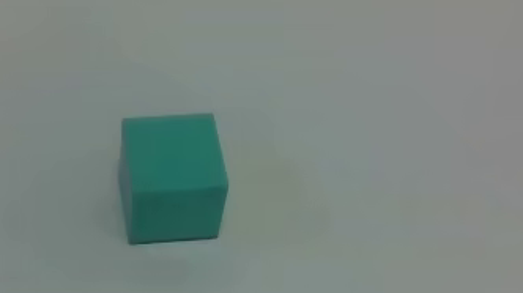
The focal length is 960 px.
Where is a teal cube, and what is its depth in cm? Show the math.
Position in the image: (174, 178)
Edge pixels: (169, 115), (177, 239)
Size in the image = √((177 - 169)² + (239 - 115)²) = 124 px
Actual size ≈ 4.7 cm
Distance from the camera = focal length × actual size / size in the image = 960 × 4.7 / 124 = 36.4 cm
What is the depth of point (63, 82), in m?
0.406
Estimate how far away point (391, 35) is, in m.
0.434
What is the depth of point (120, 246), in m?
0.362
